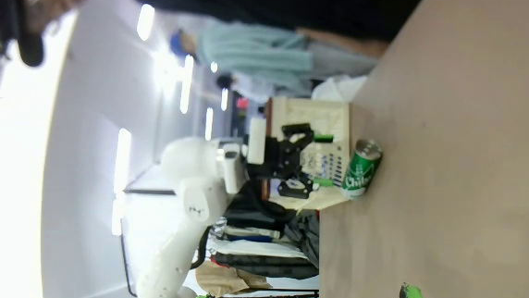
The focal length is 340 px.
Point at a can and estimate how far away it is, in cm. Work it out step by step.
Location: (366, 157)
Endpoints: (348, 164), (374, 174)
Size in the image = sqrt((374 - 348)**2 + (174 - 164)**2) = 28 px
Real size ~ 5.5 cm
Depth = focal length * real size / size in the image = 340 * 5.5 / 28 = 66.8 cm
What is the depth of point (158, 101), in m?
3.77
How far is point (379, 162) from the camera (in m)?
0.63
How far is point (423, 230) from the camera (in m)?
0.45
